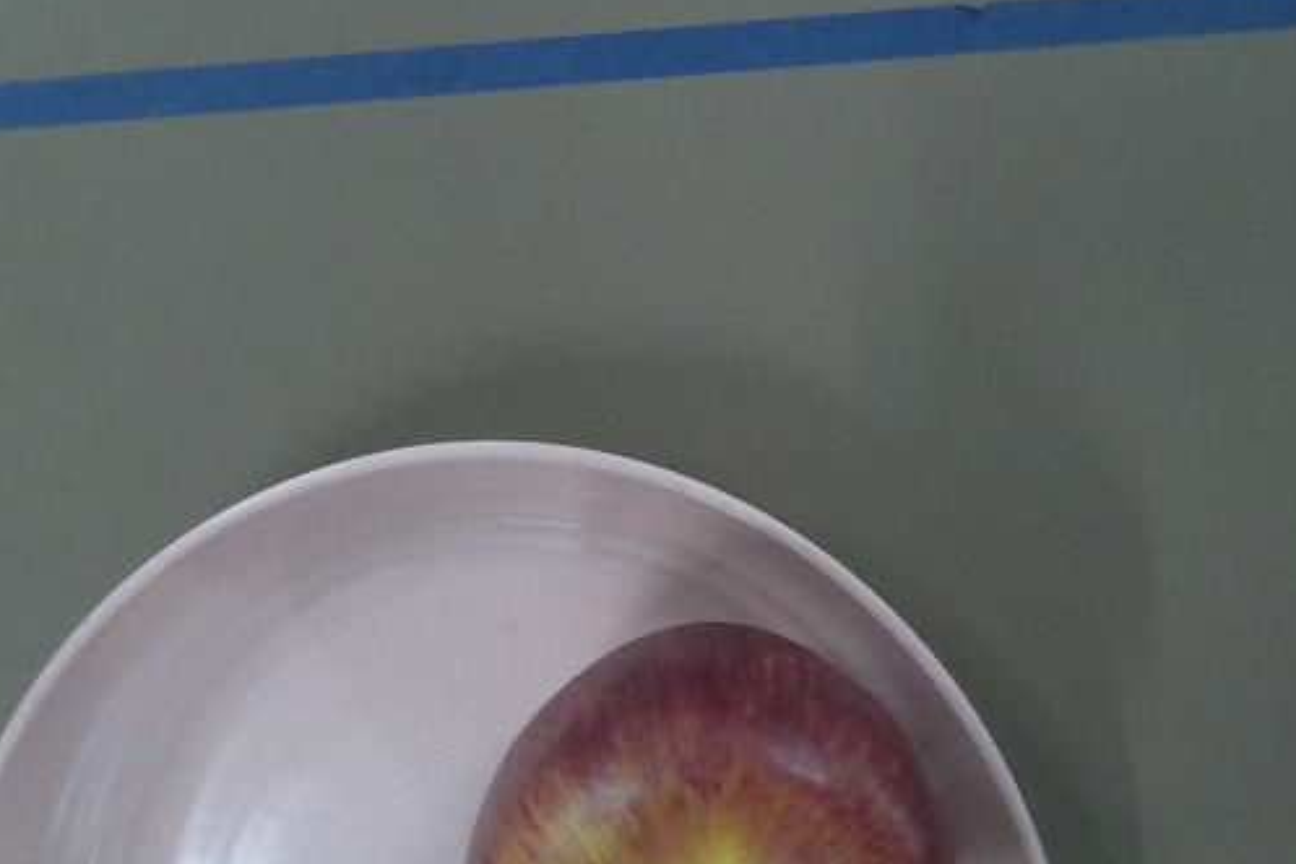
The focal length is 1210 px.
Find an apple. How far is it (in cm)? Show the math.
Pixel: (711, 784)
Edge pixels: (495, 775), (922, 775)
Size in pixels = 922 − 495 = 427 px
Actual size ≈ 6.5 cm
Distance from the camera = focal length × actual size ÷ size in pixels = 1210 × 6.5 ÷ 427 = 18.4 cm
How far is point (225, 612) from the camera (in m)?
0.23
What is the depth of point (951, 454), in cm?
23.8
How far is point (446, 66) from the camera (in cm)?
24.6
